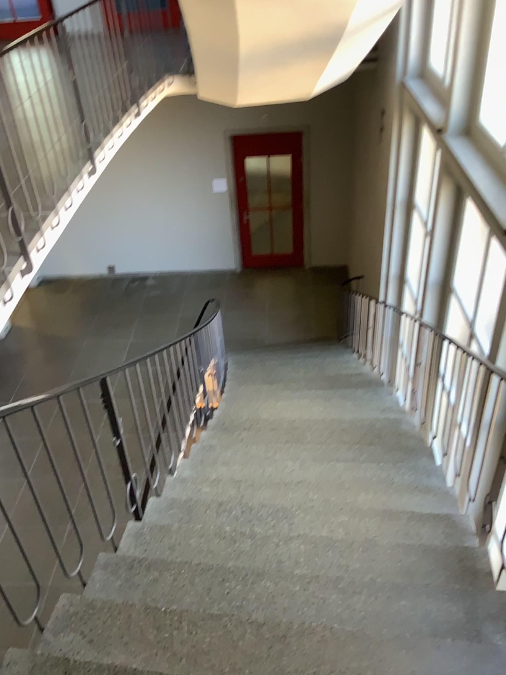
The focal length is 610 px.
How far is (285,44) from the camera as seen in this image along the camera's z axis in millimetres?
4290

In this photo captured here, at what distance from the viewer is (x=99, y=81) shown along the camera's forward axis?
14.6 ft

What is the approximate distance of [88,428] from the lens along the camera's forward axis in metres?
2.35

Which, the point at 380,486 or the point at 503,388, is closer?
the point at 503,388

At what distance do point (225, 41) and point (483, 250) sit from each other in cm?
226

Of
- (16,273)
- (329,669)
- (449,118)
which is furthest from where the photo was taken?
(449,118)

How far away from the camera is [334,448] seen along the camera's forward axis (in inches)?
156

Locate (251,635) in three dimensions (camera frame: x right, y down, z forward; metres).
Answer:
(-0.01, 1.00, 2.04)

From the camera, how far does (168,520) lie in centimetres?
296

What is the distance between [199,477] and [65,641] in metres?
1.60

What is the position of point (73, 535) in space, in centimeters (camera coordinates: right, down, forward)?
(-67, 74, 228)

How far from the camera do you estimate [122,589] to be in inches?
90.7

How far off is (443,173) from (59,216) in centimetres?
279

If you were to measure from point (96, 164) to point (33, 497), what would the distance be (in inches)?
119

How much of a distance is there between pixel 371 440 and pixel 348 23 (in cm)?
289

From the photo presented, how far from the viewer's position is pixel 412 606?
2.21 meters

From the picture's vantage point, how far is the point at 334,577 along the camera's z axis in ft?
7.85

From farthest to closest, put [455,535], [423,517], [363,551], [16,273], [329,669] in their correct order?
[16,273], [423,517], [455,535], [363,551], [329,669]

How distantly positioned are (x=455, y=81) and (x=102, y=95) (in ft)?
8.25

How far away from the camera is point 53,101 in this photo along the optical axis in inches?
141

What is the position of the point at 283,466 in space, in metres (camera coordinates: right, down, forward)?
(0.18, 0.78, 3.68)

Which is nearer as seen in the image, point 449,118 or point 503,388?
point 503,388

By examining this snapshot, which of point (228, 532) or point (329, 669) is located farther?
point (228, 532)
